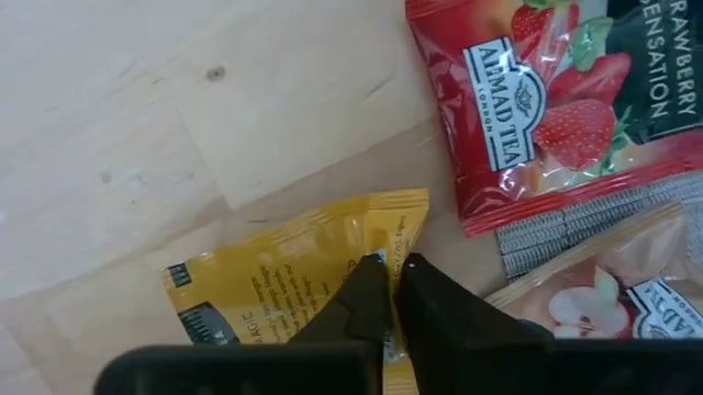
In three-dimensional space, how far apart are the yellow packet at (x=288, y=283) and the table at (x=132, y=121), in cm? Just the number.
6.4
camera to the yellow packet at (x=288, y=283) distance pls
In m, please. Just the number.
0.102
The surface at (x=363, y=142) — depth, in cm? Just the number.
10.1
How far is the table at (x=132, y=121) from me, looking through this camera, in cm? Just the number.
10.0
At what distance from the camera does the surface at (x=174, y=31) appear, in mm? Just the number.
95
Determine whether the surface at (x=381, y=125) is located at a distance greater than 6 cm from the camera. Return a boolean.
true
